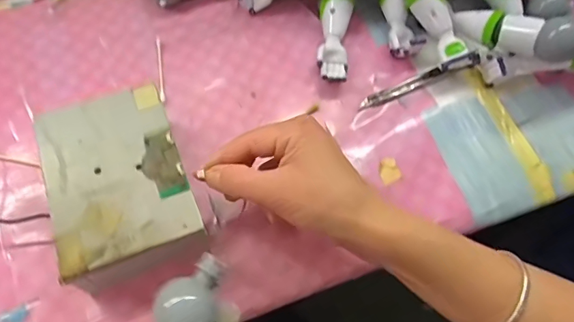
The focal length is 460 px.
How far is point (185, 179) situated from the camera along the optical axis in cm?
30.9

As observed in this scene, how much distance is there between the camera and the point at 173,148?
31.9 cm

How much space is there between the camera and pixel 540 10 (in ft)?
1.470

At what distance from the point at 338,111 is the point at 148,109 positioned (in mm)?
167

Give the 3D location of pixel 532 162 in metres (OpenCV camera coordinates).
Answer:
(0.206, 0.000, 0.403)

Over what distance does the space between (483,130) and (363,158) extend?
0.112 metres

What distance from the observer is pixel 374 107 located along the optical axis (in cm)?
41.1

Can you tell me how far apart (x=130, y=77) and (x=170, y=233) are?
0.179 metres

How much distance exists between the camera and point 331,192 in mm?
282

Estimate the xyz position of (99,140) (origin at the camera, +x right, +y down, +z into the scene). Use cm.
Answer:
(-13.4, -1.5, 31.8)

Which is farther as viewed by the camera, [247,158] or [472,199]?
[472,199]

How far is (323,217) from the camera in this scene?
28.3cm

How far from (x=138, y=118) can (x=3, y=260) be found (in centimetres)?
14.4

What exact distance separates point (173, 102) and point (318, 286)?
197 mm

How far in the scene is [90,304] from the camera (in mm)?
324

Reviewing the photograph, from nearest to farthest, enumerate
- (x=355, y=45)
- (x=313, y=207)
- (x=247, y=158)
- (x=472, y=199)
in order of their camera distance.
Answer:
(x=313, y=207)
(x=247, y=158)
(x=472, y=199)
(x=355, y=45)

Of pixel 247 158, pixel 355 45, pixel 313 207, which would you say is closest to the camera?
pixel 313 207

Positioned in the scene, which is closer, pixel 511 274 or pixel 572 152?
pixel 511 274

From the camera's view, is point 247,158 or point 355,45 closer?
point 247,158

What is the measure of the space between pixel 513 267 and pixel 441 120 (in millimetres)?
146

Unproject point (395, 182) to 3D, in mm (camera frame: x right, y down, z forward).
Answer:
(88, 17, 383)

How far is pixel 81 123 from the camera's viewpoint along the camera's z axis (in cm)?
32.2

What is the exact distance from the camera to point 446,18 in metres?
0.403
